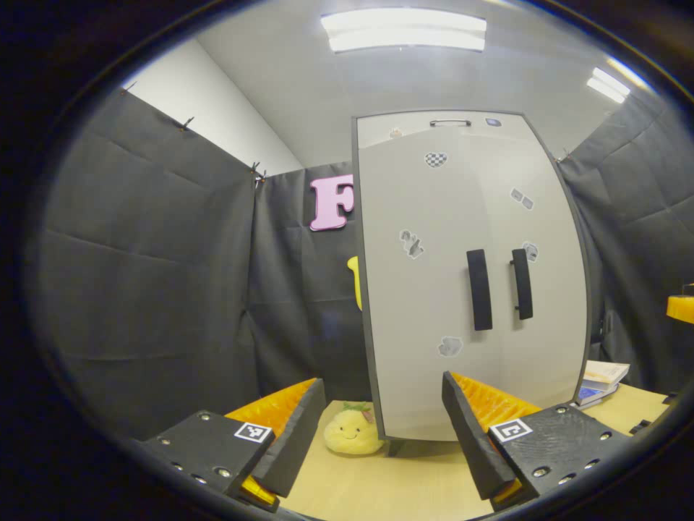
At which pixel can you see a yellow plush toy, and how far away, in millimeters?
(352, 430), 486 millimeters

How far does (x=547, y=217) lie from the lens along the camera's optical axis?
36.1 cm

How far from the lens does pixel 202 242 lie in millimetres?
938

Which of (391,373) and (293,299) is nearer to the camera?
(391,373)

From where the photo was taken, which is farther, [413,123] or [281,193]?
[281,193]

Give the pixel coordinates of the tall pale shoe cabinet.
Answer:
(426, 217)

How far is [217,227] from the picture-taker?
3.499 feet

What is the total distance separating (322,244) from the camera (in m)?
1.212

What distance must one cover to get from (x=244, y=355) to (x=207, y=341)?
0.779 feet

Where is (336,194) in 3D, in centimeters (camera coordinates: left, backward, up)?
(7.0, -128.8, 43.6)

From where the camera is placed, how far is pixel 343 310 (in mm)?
1066

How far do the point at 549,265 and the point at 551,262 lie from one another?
0.039 ft

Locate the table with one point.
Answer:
[384, 484]

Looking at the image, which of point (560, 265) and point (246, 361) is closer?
point (560, 265)

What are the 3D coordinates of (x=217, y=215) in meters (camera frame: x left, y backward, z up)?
(0.710, -1.084, 0.268)

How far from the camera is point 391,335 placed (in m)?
0.440

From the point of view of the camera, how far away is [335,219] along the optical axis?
124.2 cm

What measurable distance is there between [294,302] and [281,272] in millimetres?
197

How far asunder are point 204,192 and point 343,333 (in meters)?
1.077

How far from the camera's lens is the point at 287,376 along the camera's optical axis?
0.995m
